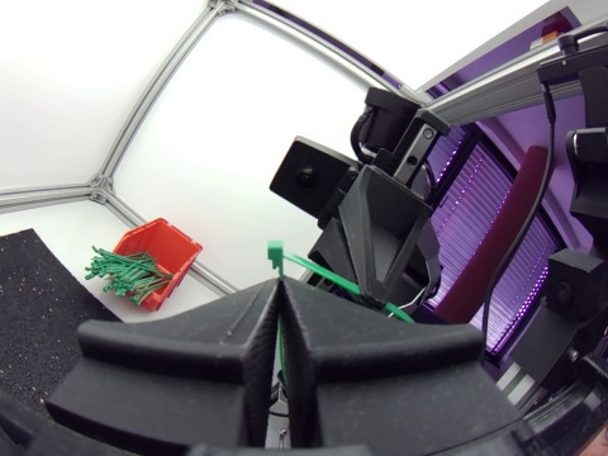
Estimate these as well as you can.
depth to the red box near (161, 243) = 686 millimeters
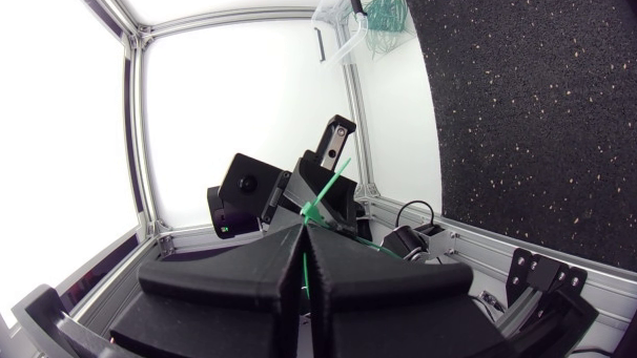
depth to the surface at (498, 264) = 327 millimeters
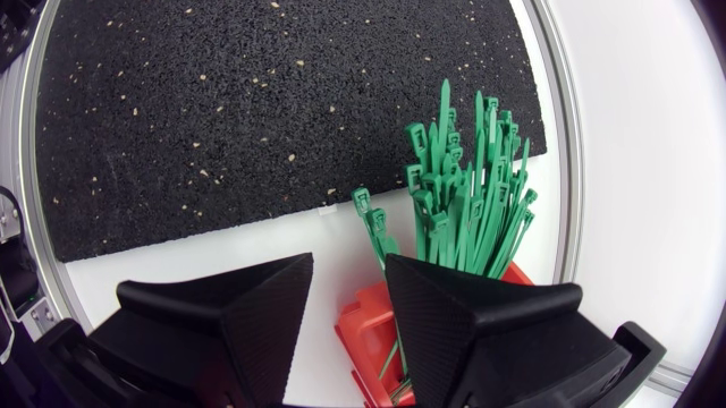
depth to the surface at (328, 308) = 211 millimeters
